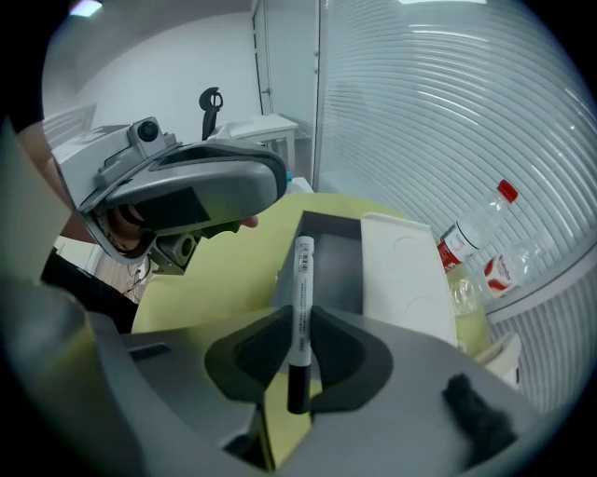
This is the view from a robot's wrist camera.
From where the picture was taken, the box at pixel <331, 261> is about 26.3 centimetres away.
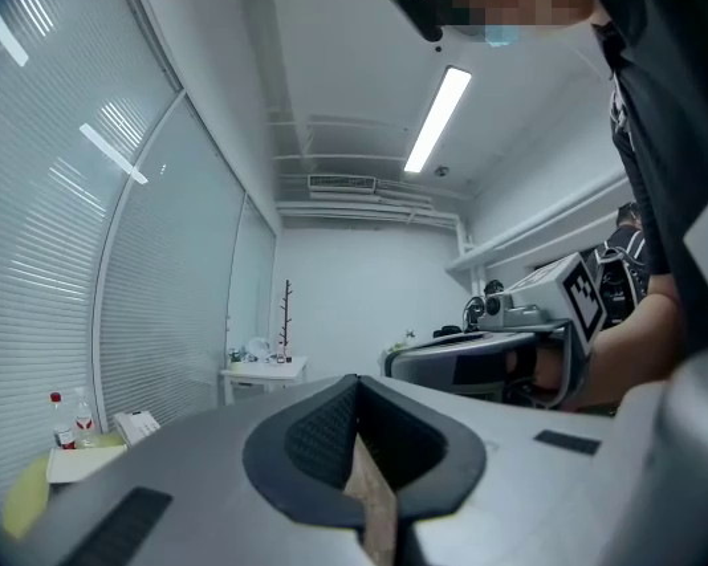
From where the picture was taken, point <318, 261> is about 304.6 centimetres away.
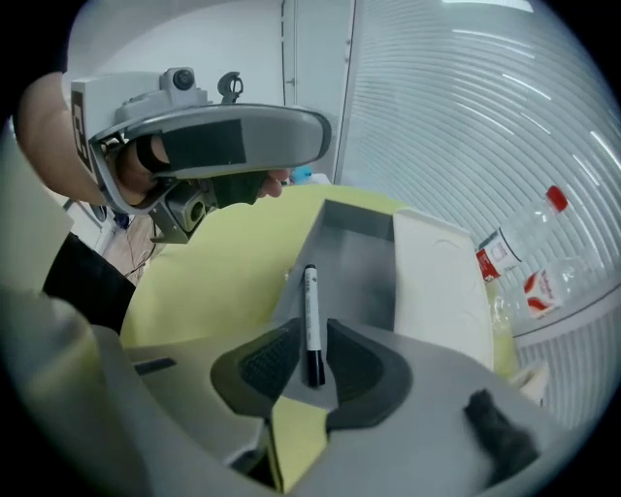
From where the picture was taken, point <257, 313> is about 19.1 centimetres away.
